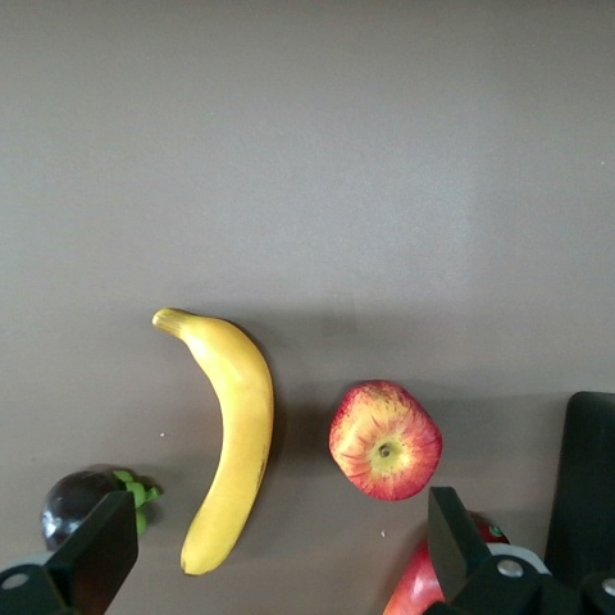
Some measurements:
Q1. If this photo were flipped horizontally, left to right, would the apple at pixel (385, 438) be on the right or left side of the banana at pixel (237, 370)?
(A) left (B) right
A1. A

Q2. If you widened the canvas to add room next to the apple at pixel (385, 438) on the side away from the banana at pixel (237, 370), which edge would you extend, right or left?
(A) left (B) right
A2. B

